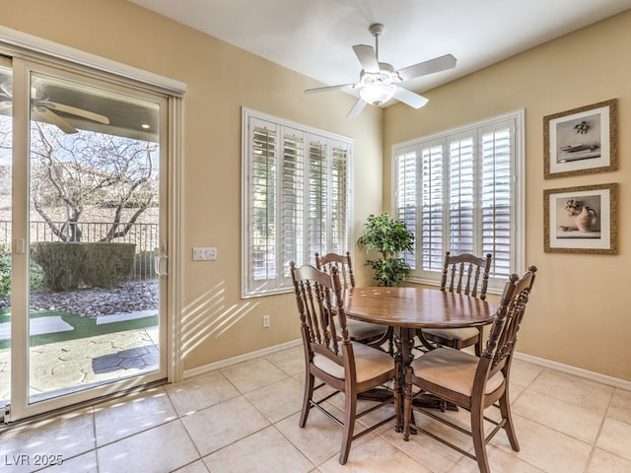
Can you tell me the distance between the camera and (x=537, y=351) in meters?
2.99

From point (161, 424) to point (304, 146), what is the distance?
2853 mm

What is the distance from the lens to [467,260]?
2801 mm

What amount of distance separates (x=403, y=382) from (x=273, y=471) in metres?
0.91

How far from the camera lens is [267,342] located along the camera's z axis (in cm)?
323

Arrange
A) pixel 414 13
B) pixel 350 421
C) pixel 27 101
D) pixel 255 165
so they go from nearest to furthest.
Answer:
pixel 350 421 < pixel 27 101 < pixel 414 13 < pixel 255 165

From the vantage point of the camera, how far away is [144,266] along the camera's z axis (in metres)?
2.55

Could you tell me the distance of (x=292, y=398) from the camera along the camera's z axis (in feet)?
7.73

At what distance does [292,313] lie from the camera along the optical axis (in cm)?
342

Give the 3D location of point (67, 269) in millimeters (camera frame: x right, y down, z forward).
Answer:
(-1812, 241, 2227)

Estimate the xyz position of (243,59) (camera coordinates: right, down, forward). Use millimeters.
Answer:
(-721, -1760, 3031)

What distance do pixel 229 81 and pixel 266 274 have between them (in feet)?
6.37

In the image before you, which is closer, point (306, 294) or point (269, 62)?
point (306, 294)

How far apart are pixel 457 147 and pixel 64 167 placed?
377 centimetres

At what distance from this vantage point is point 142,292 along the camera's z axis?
2.55 meters

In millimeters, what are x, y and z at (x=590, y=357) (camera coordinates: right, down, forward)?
(2404, 1057, 2668)

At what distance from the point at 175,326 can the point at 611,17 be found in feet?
14.8

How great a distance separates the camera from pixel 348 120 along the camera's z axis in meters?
3.93

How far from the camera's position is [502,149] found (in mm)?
3188

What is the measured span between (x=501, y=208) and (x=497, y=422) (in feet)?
6.88

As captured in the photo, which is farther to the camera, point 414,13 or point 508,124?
point 508,124

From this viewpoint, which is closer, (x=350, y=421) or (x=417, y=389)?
(x=350, y=421)

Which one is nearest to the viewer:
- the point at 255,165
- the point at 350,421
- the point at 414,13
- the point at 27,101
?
the point at 350,421
